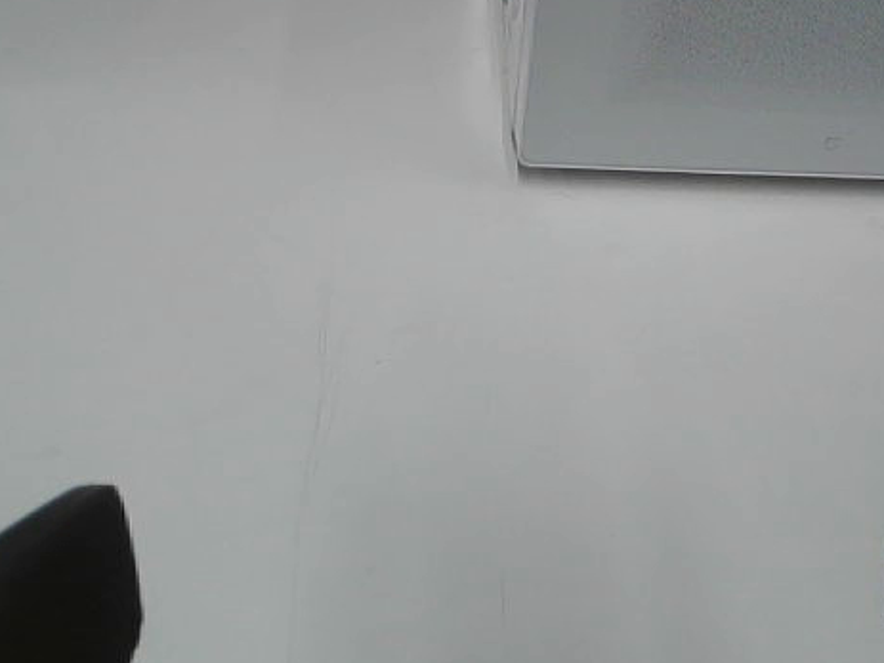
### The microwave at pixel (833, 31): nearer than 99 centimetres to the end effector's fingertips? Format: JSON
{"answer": true}

